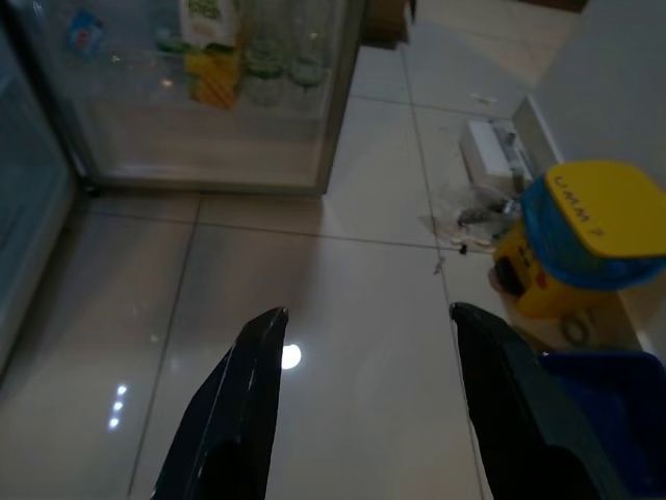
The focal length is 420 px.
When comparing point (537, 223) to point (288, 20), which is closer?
point (288, 20)

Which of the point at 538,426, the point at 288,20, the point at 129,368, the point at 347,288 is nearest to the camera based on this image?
the point at 538,426

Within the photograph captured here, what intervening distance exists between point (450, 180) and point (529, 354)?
3.341 feet

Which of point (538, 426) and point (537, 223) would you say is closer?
point (538, 426)

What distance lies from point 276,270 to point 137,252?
27.3cm

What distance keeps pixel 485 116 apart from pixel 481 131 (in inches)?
7.37

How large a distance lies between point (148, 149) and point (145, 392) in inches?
17.01

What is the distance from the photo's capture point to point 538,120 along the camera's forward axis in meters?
1.09

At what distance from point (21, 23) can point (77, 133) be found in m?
0.20

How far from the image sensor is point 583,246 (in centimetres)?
68.4

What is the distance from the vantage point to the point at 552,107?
3.502ft

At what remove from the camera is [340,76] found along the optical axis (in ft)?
2.15

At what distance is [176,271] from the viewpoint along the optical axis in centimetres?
82.1

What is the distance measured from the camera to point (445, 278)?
0.90 meters

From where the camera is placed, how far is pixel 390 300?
0.85 metres

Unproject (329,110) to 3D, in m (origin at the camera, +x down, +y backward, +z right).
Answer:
(-0.219, -0.695, -0.006)

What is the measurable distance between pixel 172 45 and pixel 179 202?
0.40 metres

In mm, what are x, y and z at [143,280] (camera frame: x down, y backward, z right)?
(69, -801, -360)

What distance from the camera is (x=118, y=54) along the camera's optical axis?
57.3 centimetres

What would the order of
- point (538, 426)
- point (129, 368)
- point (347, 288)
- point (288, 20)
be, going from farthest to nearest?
point (347, 288), point (129, 368), point (288, 20), point (538, 426)

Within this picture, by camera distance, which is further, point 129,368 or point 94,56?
point 129,368

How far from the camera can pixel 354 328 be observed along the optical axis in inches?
31.88

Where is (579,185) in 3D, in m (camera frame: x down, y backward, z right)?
(-0.104, -0.750, 0.439)
